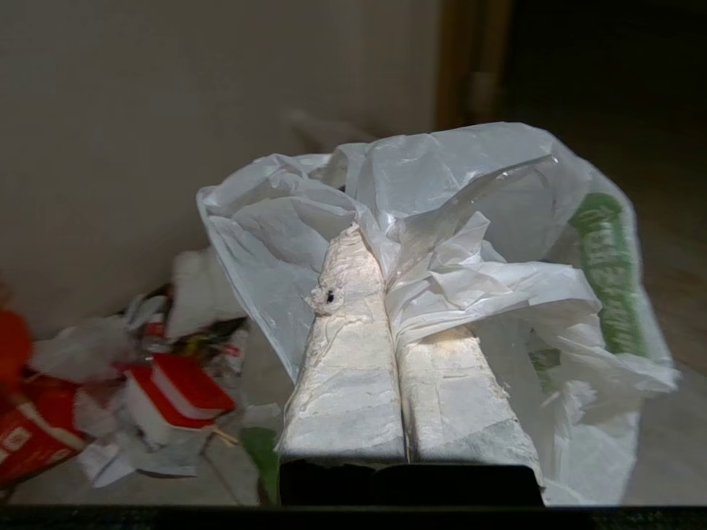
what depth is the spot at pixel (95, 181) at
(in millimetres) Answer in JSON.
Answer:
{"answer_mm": 763}
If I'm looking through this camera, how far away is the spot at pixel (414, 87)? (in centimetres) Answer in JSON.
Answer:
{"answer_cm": 96.9}
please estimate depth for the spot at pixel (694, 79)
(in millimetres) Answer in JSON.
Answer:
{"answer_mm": 1585}
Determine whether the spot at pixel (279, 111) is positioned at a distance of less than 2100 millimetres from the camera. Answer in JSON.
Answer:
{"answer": true}
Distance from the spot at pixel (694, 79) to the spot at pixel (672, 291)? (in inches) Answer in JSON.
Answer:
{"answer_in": 38.0}
